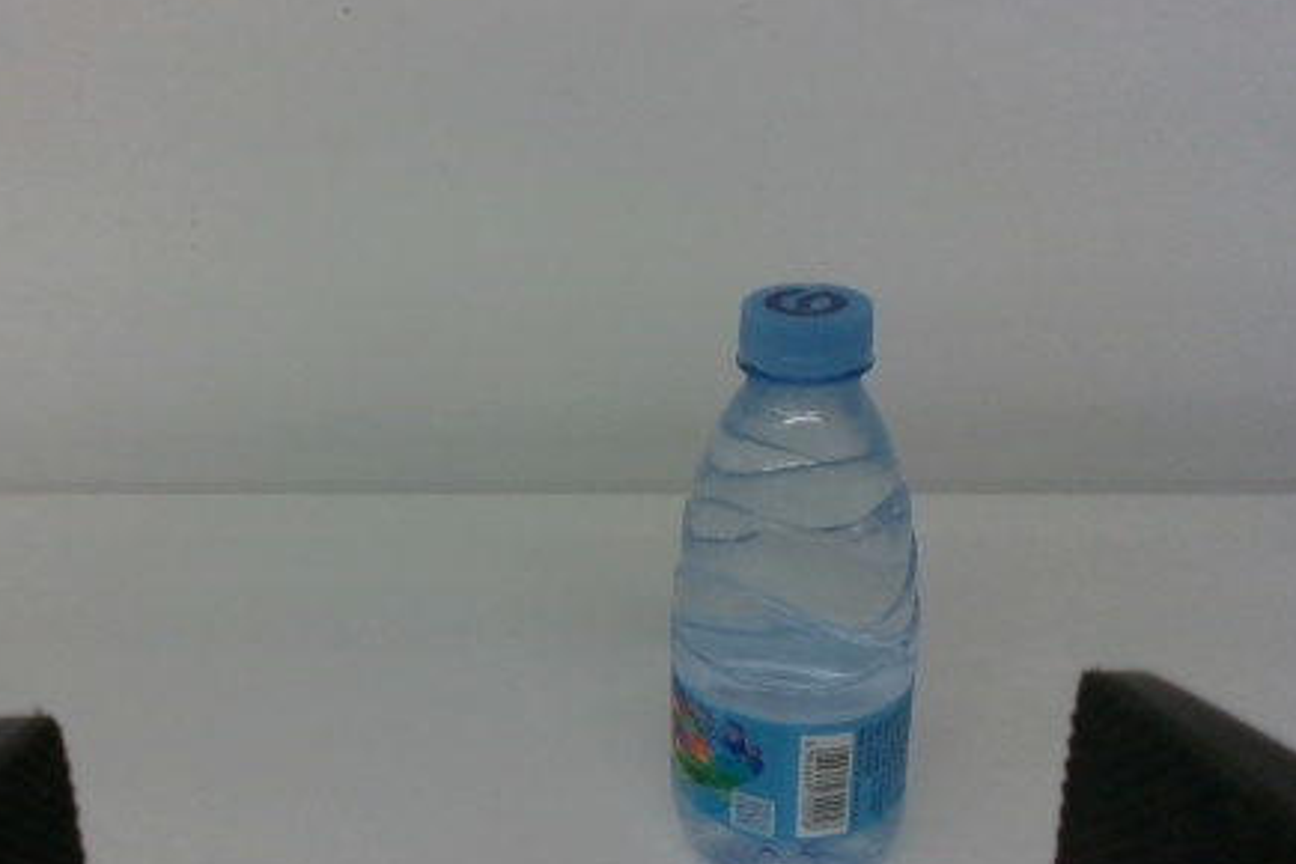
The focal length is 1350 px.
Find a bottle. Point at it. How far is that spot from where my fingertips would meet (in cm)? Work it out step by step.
Where the fingertips would meet: pixel (596, 821), depth ≈ 11.9 cm
Bottle: pixel (808, 630), depth ≈ 33.9 cm
Ahead = object depth − fingertip depth = 33.9 − 11.9 = 22.0 cm
Right of the fingertips ≈ 6.6 cm
Down from the fingertips ≈ 1.0 cm
Total distance = √(ahead² + right² + down²) = √(22.0² + 6.6² + 1.0²) = 23.0 cm
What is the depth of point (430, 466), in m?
0.682
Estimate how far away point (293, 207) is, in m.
0.626
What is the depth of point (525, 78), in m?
0.591
